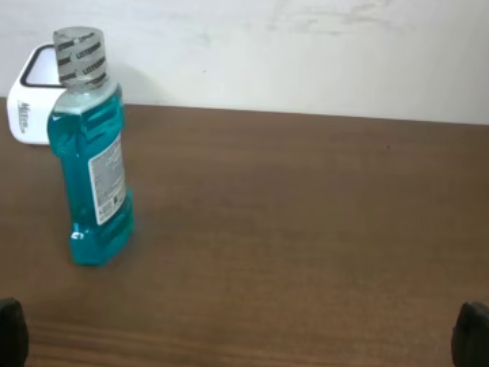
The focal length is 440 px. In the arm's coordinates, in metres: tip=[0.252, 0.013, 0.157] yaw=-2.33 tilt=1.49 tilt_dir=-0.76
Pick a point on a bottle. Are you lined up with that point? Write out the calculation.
Bottle: pixel (86, 120)
Going straight down, the gripper lands: below the image
Gap right in the image ≈ -0.100 m
Gap up in the image ≈ 0.196 m
Image right, in the arm's axes = (cos(yaw), sin(yaw)) = (cos(-2.33), sin(-2.33)) = (-0.688, -0.725)
Image up, in the arm's axes = (-sin(yaw), cos(yaw)) = (0.725, -0.688)
Move = gap right × image right + gap up × image up = -0.100 × (-0.688, -0.725) + 0.196 × (0.725, -0.688) = (0.211, -0.062) m
Goal = tip + move = (0.252, 0.013) + (0.211, -0.062) = (0.463, -0.049) m
Length of the move = √(0.211² + (-0.062)²) = 0.220 m
Lined up (within 0.02 m)? 0.220 ≥ 0.02, so no
